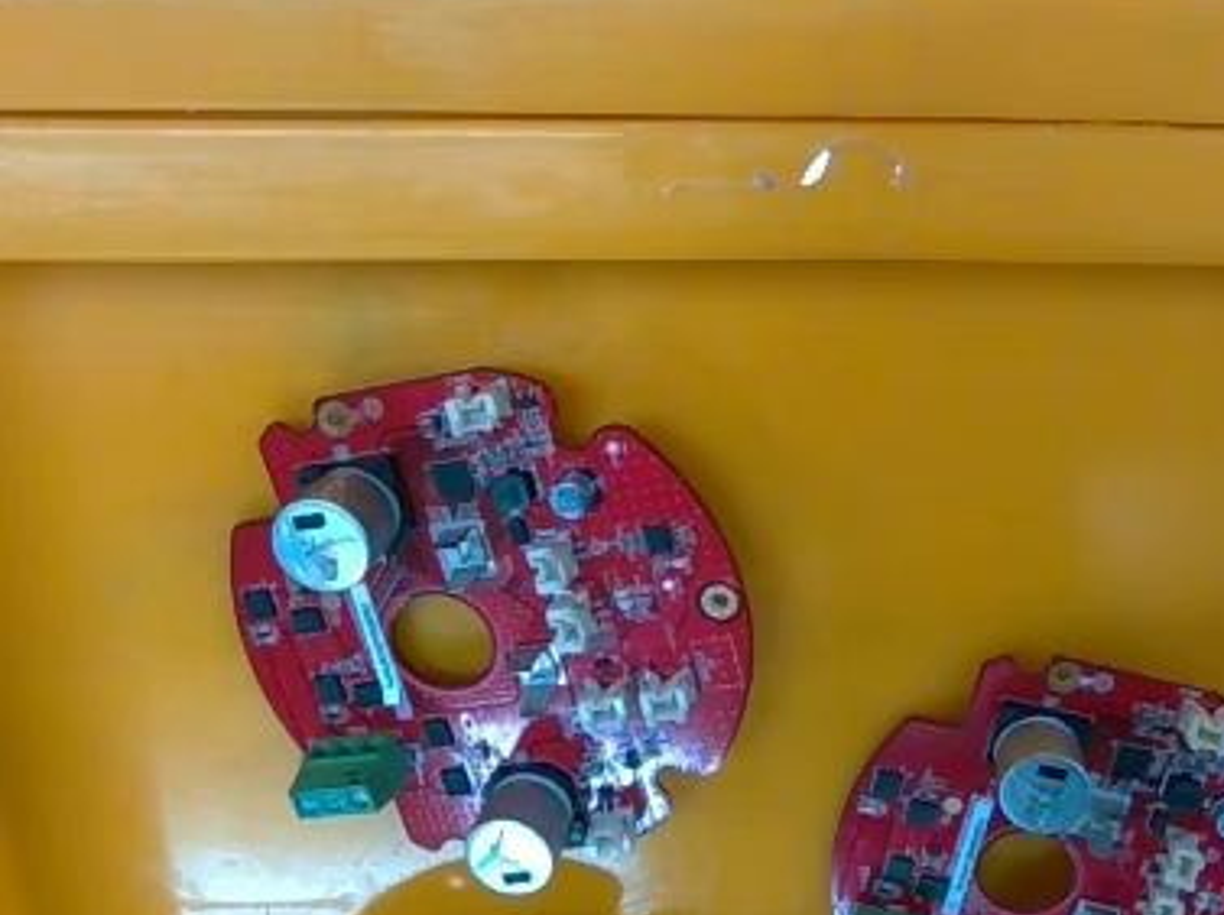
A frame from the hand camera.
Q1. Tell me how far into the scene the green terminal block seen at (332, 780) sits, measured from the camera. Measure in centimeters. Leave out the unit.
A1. 22.3

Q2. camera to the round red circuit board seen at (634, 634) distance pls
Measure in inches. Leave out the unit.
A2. 8.6

